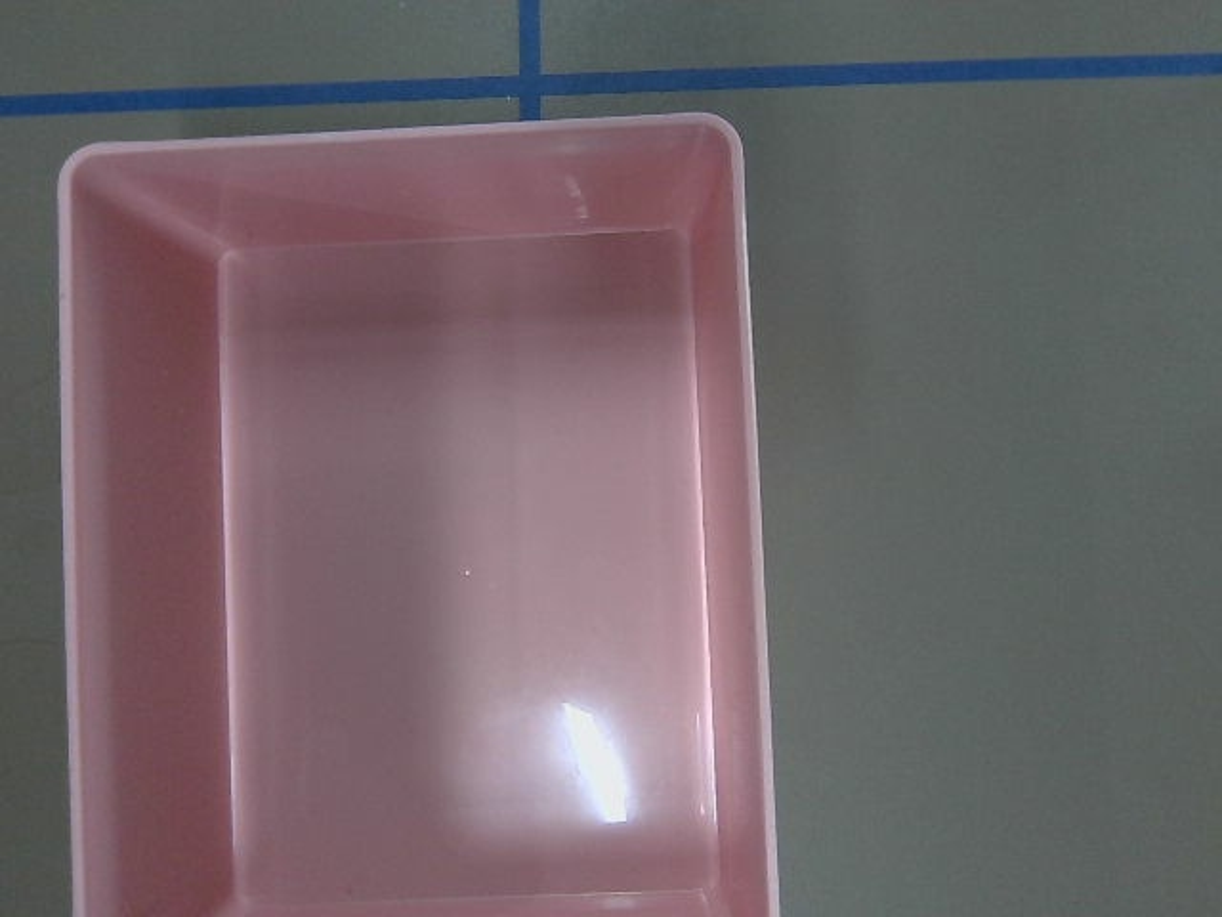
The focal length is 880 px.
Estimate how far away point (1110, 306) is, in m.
0.411
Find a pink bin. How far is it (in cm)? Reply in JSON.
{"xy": [413, 488], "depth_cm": 41.0}
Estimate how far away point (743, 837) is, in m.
0.346
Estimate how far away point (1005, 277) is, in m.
0.412
